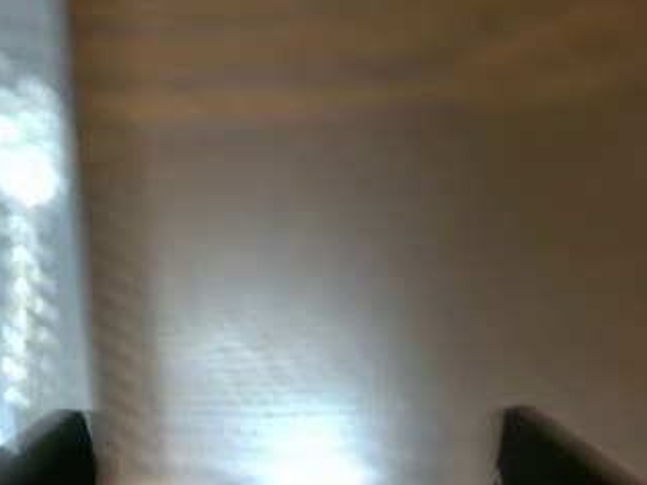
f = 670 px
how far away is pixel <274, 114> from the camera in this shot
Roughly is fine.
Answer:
0.30 metres
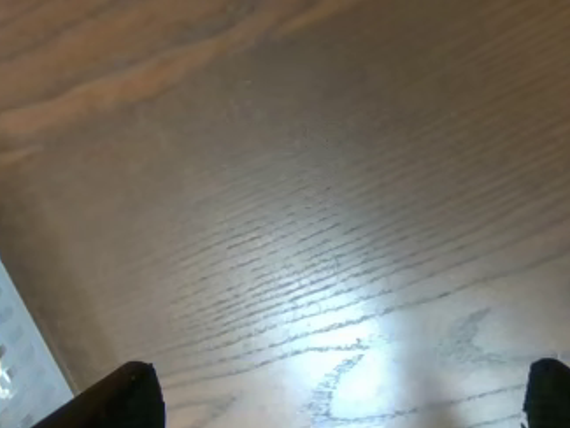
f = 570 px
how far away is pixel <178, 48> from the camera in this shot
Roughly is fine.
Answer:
0.29 metres
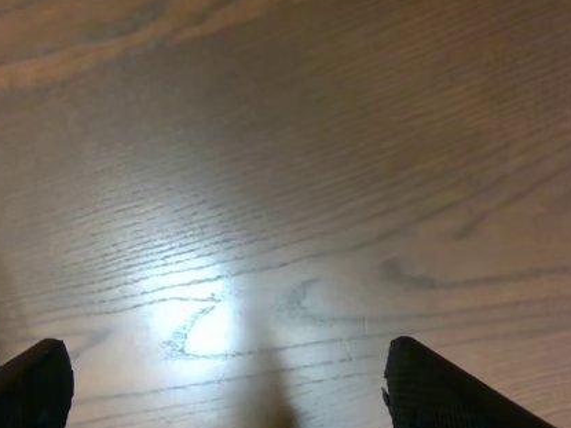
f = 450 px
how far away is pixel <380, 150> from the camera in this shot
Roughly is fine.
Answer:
0.30 metres
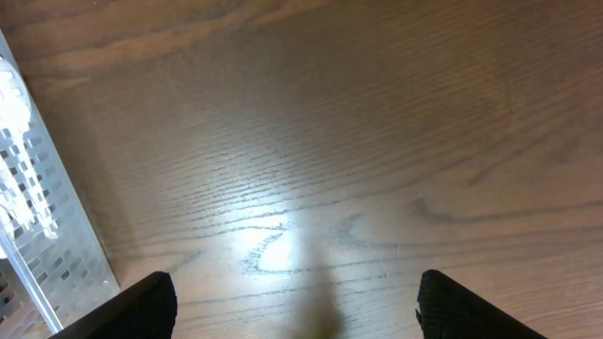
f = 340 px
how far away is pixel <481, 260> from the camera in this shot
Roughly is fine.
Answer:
0.34 metres
